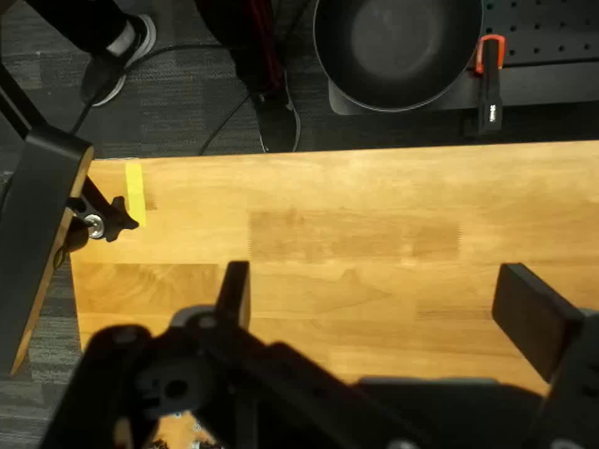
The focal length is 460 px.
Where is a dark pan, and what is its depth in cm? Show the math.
Position in the image: (399, 43)
Opposite edges: (317, 56), (472, 56)
Size in the image = 472 - 317 = 155 px
Real size ≈ 17.2 cm
Depth = focal length · real size / size in the image = 460 · 17.2 / 155 = 51.0 cm
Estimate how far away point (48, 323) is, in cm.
165.9
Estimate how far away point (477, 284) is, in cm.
57.6
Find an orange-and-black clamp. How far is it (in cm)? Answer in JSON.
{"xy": [490, 87], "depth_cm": 51.9}
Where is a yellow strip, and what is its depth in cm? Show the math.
Position in the image: (135, 194)
Opposite edges: (131, 160), (137, 221)
Size in the image = √((137 - 131)² + (221 - 160)²) = 61 px
Real size ≈ 8.7 cm
Depth = focal length · real size / size in the image = 460 · 8.7 / 61 = 65.6 cm
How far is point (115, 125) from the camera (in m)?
1.469
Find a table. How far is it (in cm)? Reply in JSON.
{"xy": [350, 187], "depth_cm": 59.0}
